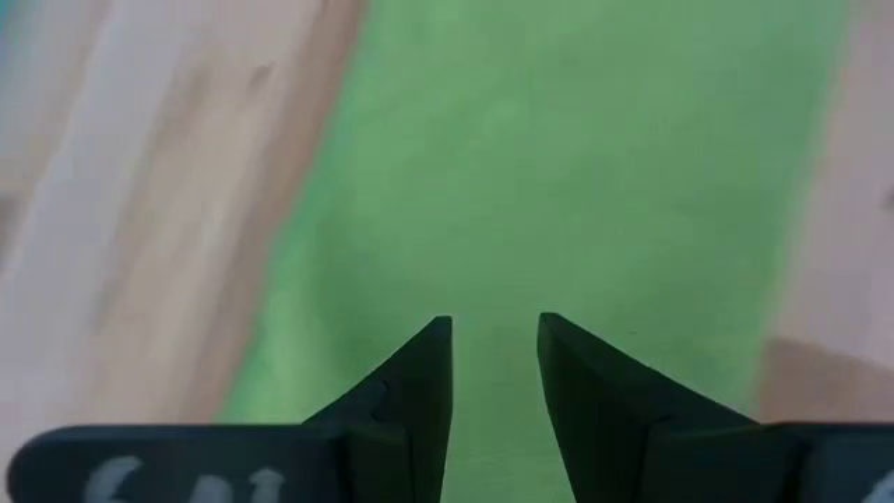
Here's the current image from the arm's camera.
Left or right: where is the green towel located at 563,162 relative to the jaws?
right
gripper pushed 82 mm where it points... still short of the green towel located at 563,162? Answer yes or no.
no
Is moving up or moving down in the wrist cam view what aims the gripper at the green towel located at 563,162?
up
